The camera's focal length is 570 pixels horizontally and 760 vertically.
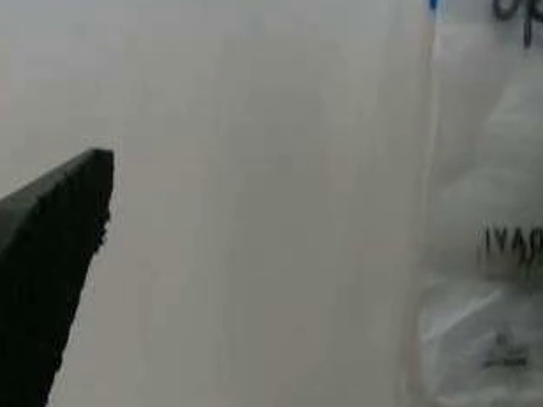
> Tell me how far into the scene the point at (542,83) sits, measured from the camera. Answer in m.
Approximately 0.417 m
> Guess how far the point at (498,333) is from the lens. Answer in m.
Approximately 0.451 m
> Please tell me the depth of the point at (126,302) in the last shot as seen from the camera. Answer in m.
Approximately 0.545 m
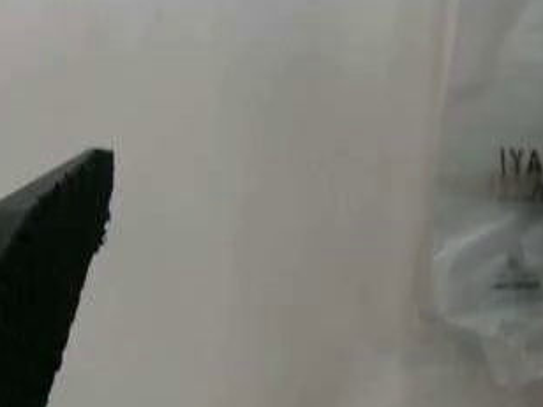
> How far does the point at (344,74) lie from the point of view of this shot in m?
Approximately 0.486 m
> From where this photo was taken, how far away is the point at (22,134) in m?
Approximately 0.529 m
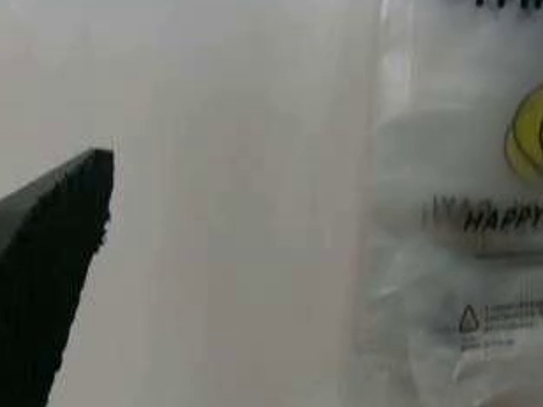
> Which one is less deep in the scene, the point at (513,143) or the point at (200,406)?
The point at (513,143)
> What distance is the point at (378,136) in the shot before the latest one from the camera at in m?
Approximately 0.499 m
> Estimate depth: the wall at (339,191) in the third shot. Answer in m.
Approximately 0.501 m
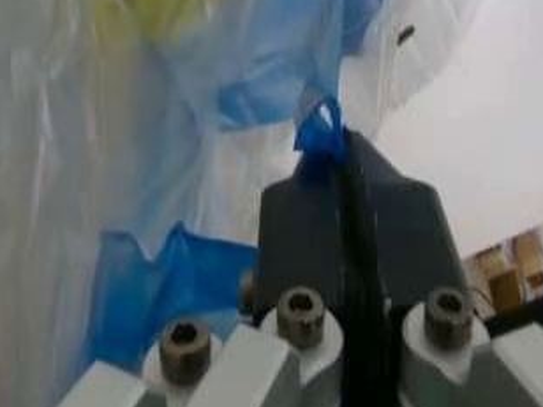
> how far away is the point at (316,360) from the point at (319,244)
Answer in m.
Approximately 0.024 m
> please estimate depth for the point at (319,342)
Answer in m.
Approximately 0.090 m
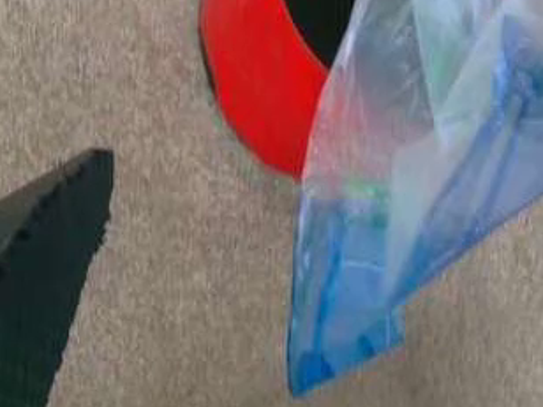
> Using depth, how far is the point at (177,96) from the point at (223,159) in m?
Approximately 0.051 m
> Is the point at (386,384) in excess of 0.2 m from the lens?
Yep
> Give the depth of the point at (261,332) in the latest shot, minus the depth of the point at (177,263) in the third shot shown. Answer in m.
-0.081 m
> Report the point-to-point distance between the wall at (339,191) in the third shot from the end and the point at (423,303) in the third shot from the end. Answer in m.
Approximately 0.105 m
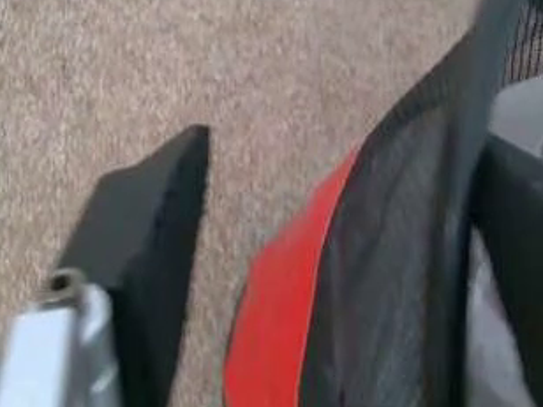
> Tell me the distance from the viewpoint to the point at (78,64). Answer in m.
Approximately 0.356 m
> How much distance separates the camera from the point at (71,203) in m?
Approximately 0.339 m
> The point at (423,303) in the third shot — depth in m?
Approximately 0.448 m
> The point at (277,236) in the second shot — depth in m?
Approximately 0.535 m
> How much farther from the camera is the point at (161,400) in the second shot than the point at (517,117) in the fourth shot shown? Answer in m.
0.105 m
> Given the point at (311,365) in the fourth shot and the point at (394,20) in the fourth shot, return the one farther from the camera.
The point at (394,20) in the fourth shot
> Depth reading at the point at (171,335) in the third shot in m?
Approximately 0.540 m
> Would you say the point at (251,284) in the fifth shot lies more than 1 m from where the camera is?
Nope
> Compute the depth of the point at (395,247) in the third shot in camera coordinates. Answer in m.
Approximately 0.437 m
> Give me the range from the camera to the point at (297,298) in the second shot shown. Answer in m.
Approximately 0.551 m
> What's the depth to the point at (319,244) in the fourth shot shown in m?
Approximately 0.108 m
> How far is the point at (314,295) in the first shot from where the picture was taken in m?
Approximately 0.530 m
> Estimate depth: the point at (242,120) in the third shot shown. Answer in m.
Approximately 0.486 m
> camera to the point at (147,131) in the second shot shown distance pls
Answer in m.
Approximately 0.517 m
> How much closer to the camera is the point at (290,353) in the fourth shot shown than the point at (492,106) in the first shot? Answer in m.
0.341 m
